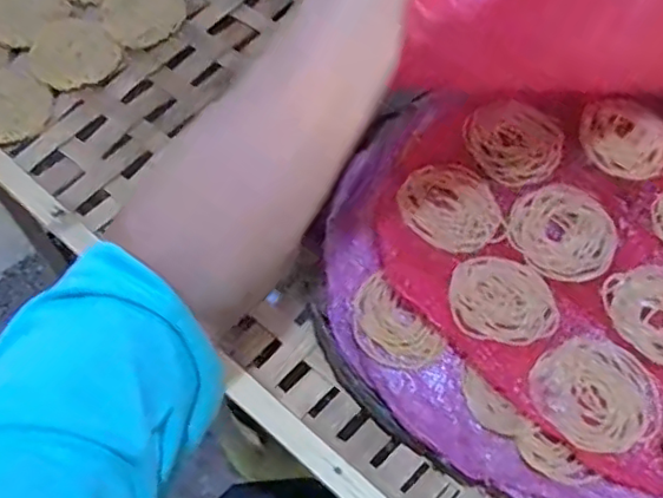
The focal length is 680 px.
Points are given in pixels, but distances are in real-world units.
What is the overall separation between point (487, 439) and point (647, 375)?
11.4cm

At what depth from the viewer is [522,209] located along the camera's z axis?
51.4 centimetres

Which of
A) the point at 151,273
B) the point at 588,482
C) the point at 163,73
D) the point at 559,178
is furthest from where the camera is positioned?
the point at 163,73

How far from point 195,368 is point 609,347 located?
0.278m

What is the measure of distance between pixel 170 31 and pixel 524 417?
45.8 centimetres

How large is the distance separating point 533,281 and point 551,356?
60 millimetres

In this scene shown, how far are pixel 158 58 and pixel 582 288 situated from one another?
1.350ft

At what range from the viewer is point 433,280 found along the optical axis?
1.568ft

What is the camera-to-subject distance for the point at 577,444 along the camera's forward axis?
1.391 ft

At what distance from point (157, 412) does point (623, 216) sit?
1.229 ft

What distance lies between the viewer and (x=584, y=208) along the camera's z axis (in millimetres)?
515

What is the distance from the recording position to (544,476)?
0.415m

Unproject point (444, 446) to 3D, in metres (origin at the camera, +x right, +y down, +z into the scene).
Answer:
(0.072, 0.126, 0.429)

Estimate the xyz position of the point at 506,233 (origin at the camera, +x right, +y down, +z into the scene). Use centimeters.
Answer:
(12.8, -1.1, 50.4)

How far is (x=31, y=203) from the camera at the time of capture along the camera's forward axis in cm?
53.9

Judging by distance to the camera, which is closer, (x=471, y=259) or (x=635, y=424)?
(x=635, y=424)

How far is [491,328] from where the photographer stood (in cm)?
45.8

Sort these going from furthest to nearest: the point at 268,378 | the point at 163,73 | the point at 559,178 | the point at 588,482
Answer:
1. the point at 163,73
2. the point at 559,178
3. the point at 268,378
4. the point at 588,482

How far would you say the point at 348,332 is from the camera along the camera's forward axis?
1.536 feet

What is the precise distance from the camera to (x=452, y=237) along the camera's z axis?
499 mm

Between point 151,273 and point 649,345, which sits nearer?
point 151,273

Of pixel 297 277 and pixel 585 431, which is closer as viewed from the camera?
pixel 585 431

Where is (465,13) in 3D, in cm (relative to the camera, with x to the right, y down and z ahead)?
(6.6, -11.5, 34.3)
